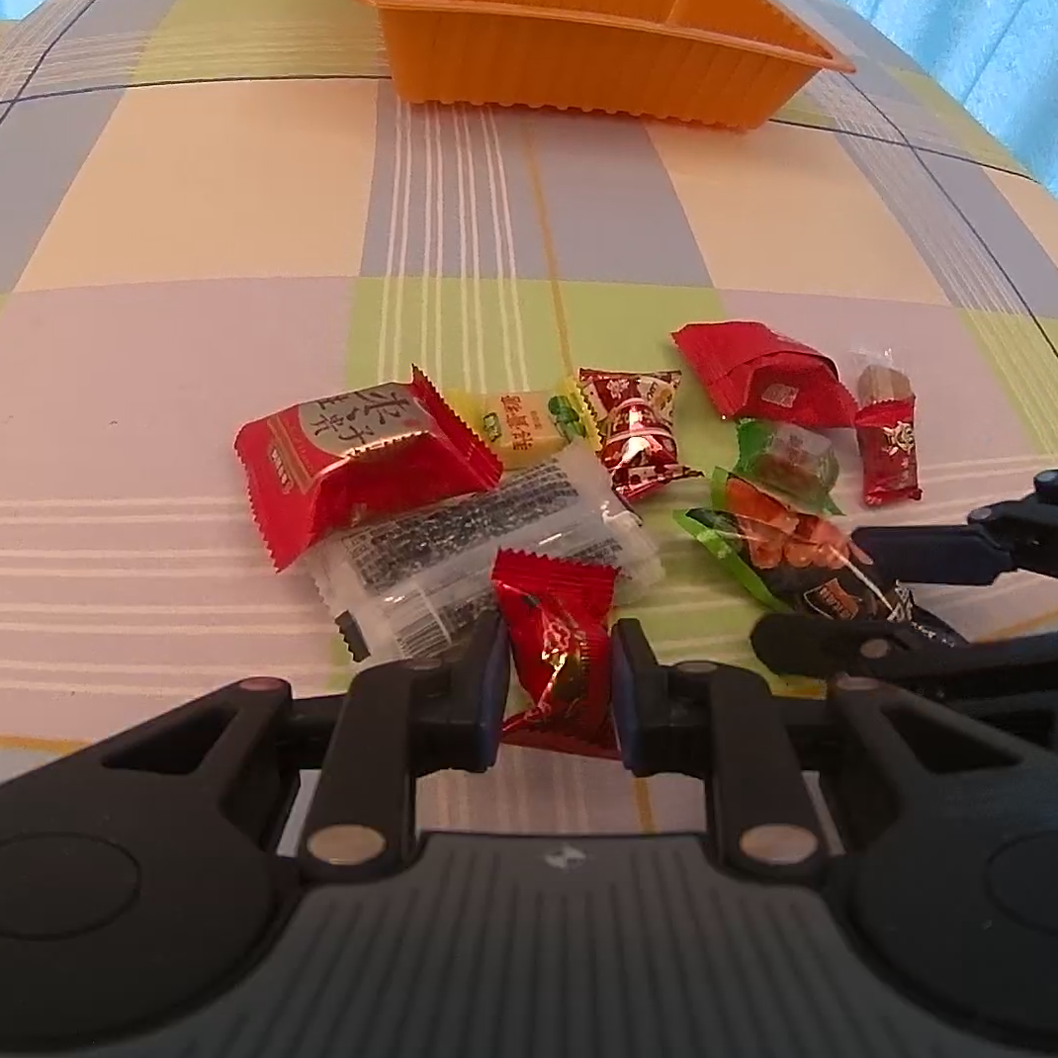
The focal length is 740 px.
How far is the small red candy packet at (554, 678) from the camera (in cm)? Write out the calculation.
True size ≈ 4.0 cm
Endpoints: (553, 559), (555, 751)
Size in the image = sqrt((555 - 553)^2 + (751 - 559)^2) = 192 px
Depth = focal length * true size / size in the image = 740 * 4.0 / 192 = 15.4 cm
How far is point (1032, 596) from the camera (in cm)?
23.8
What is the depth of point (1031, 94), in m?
0.785
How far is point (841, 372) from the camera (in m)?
0.288
